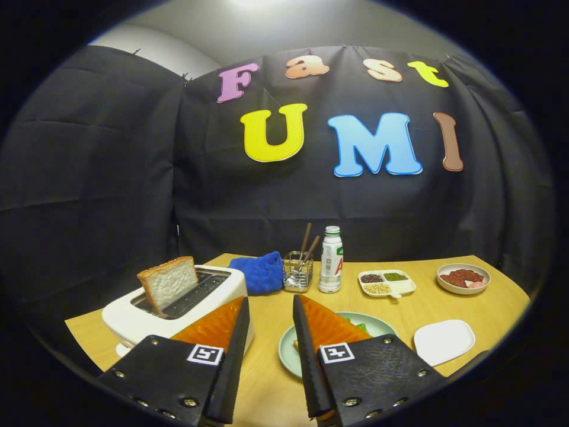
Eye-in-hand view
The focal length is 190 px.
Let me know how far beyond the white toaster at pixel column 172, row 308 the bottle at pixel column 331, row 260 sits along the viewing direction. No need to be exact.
Approximately 278 millimetres.
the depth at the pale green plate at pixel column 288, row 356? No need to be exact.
Approximately 228 millimetres.
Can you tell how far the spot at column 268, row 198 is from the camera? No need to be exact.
Approximately 790 millimetres.
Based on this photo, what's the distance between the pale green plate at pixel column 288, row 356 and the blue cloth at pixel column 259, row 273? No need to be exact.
Approximately 290 millimetres.
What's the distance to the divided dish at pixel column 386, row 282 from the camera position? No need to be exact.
Approximately 465 millimetres.
